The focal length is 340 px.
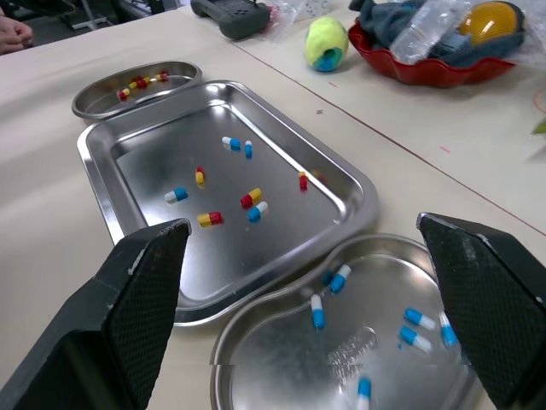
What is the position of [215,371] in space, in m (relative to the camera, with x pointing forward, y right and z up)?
(0.193, -0.033, -0.097)

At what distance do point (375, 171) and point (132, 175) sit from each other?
0.837 feet

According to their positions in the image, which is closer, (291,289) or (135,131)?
(291,289)

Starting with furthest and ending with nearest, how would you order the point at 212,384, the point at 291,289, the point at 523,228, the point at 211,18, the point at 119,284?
1. the point at 211,18
2. the point at 523,228
3. the point at 291,289
4. the point at 212,384
5. the point at 119,284

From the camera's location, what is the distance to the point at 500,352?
0.221 feet

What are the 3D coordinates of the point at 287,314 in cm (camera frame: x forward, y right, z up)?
(23.2, 1.0, -7.6)

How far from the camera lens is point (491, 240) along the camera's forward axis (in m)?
0.072

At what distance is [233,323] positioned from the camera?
0.214 metres

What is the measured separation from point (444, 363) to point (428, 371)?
0.011 m

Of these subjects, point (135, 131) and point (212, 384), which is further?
point (135, 131)

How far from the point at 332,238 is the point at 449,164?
0.539 ft

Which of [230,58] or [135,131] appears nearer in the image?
[135,131]

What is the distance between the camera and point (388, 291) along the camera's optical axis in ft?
0.785

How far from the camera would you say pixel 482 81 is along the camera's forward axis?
0.406m

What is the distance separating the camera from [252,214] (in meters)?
0.299

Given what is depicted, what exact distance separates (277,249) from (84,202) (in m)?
0.204

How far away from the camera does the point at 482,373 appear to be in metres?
0.073

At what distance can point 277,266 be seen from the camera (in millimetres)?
237

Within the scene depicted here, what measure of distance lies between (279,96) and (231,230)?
8.98 inches

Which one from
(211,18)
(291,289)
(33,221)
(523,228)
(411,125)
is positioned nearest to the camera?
(291,289)

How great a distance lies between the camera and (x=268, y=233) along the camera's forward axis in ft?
0.949

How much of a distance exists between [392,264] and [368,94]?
0.868 feet

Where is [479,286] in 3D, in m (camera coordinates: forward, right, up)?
(0.074, 0.046, -0.018)
